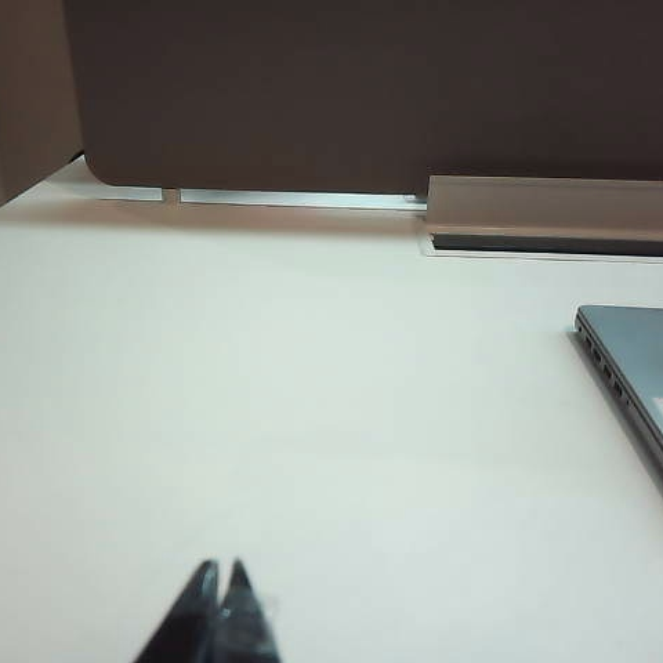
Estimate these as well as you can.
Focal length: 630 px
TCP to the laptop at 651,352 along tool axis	30.8 cm
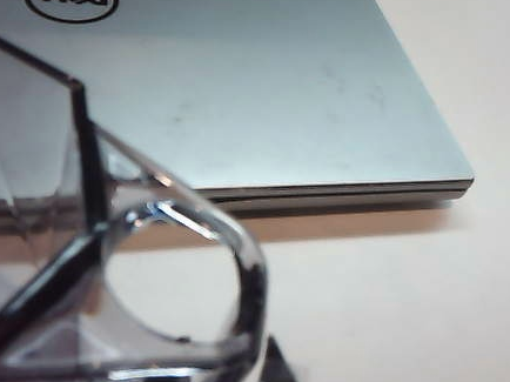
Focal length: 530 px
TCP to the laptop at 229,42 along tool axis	17.7 cm
